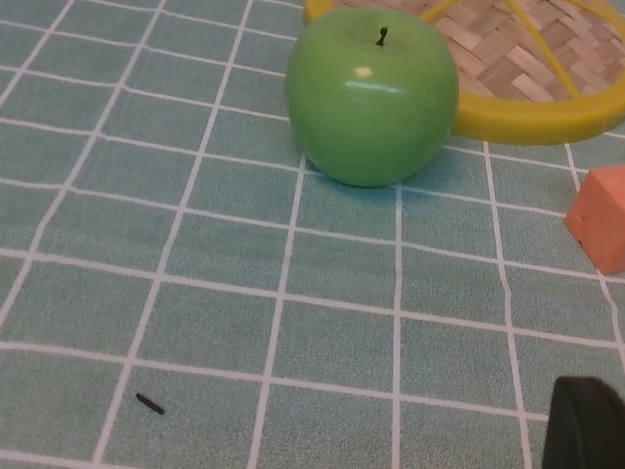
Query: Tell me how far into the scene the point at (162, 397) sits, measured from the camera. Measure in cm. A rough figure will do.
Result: 23 centimeters
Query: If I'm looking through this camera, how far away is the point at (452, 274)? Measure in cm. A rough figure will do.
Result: 30 centimeters
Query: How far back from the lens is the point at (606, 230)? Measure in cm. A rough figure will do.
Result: 31 centimeters
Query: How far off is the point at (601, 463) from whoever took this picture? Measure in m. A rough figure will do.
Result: 0.09 meters
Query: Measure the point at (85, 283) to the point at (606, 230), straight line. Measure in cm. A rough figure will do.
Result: 22 centimeters
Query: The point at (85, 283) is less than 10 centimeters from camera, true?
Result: No
